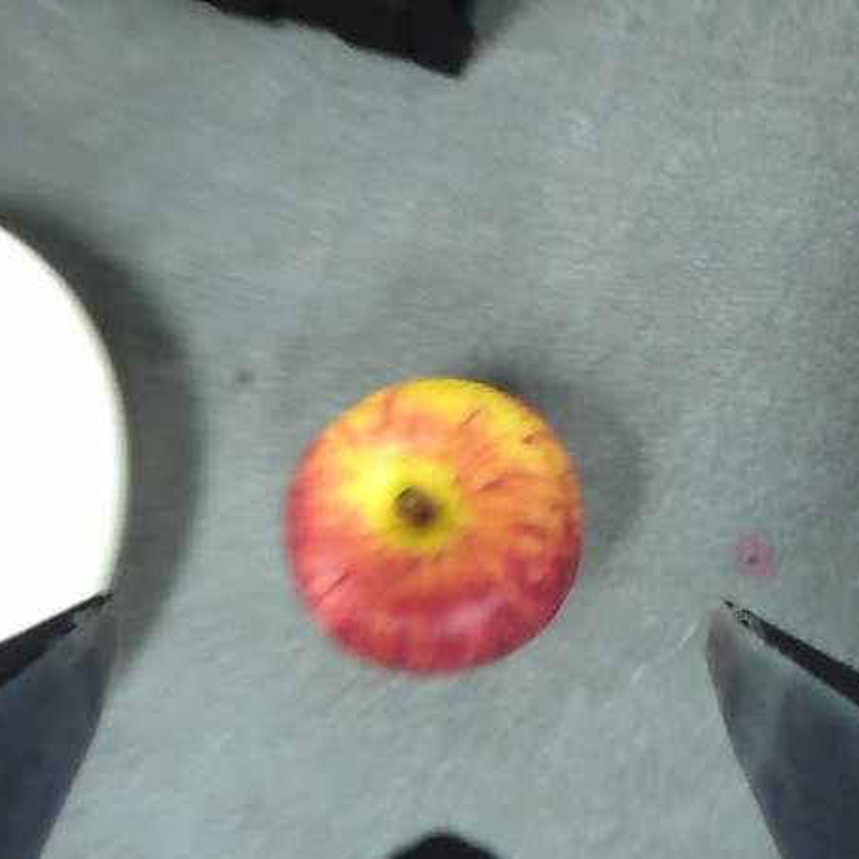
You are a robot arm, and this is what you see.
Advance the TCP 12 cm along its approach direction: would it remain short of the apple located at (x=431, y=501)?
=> No
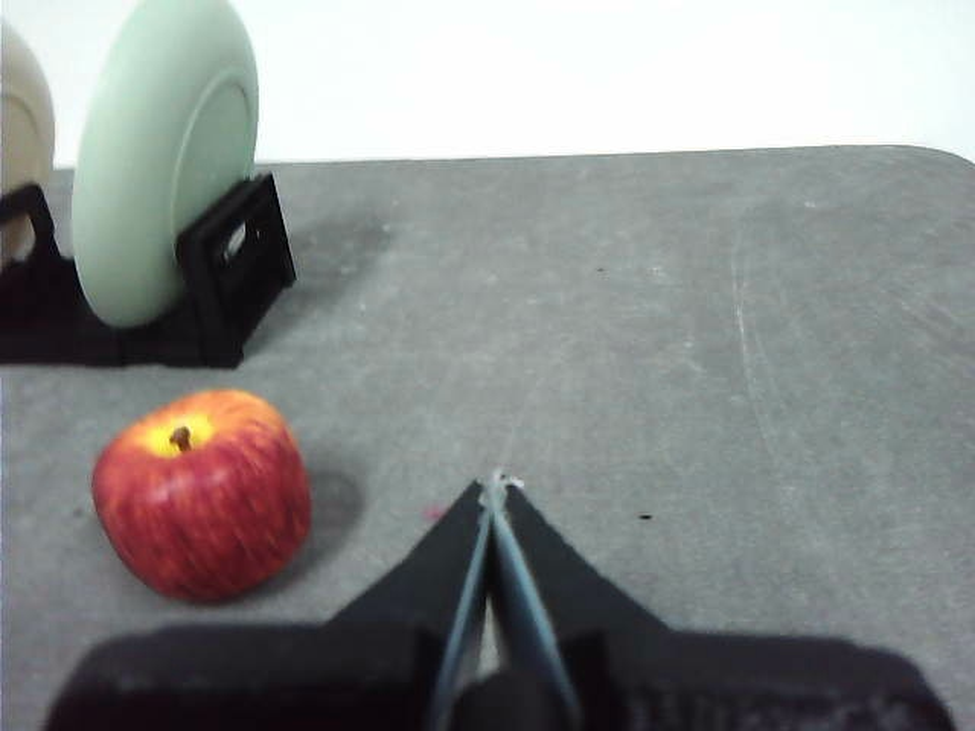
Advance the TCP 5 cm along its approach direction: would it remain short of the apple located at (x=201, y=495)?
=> Yes
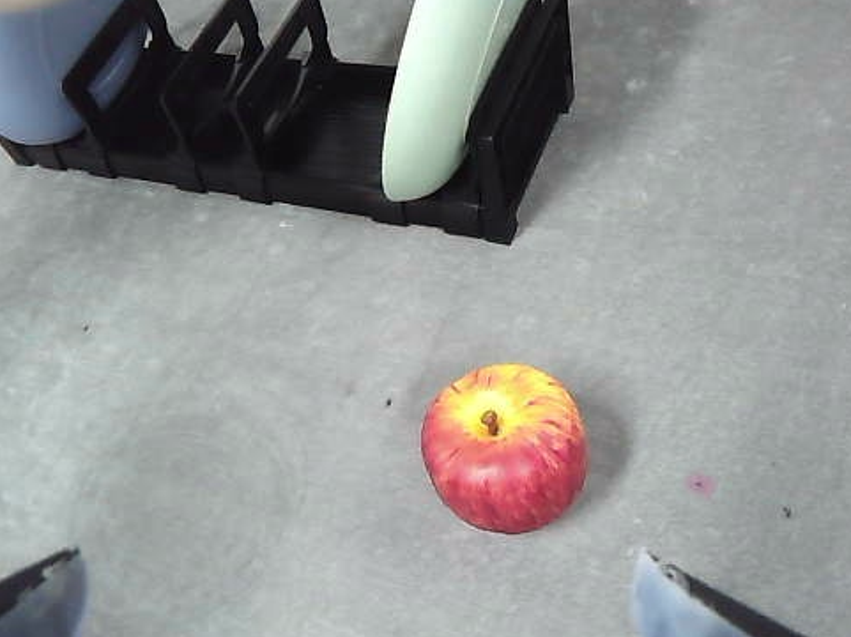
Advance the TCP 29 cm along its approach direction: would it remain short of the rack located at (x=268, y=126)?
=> Yes
